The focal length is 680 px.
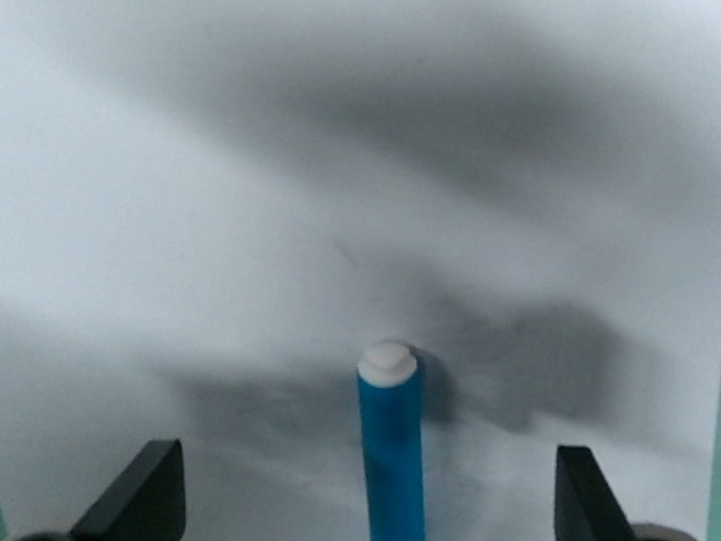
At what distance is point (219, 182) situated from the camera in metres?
0.17

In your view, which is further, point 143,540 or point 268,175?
point 268,175

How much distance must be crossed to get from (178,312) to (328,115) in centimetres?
6.8

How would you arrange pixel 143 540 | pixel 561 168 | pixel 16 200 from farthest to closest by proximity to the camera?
1. pixel 16 200
2. pixel 561 168
3. pixel 143 540

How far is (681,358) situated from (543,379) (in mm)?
36

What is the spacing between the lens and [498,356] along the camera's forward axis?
0.18m

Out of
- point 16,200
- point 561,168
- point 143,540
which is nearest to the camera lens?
point 143,540

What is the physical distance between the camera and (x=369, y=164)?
0.540 feet

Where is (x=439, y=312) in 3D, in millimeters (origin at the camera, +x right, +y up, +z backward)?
(21, -11, -176)

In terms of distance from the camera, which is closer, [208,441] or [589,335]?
[589,335]

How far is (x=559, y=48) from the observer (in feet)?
0.48

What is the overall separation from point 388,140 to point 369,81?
1.4 centimetres

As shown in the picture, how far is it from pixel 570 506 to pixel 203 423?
0.354 feet

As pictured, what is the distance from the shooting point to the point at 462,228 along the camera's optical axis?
0.547 ft

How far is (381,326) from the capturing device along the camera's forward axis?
0.18 m

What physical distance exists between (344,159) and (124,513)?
88mm

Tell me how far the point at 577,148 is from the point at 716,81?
0.03 metres

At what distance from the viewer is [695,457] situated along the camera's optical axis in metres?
0.18

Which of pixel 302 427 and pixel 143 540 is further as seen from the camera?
pixel 302 427

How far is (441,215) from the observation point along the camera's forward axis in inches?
6.55

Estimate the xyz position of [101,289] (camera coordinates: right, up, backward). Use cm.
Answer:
(-6.9, -0.5, -18.9)

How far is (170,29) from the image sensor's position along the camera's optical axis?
16.0 cm

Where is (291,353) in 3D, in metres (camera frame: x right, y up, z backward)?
(-0.018, -0.022, -0.188)
